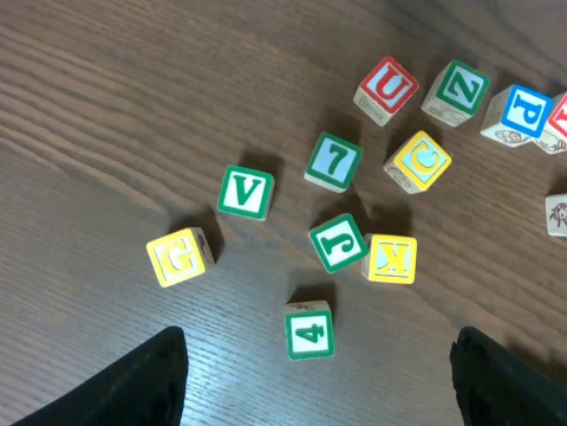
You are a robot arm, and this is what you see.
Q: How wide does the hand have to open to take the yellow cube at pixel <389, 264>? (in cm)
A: Just about 3.2 centimeters.
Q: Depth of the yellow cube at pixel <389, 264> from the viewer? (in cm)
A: Roughly 25.0 centimeters.
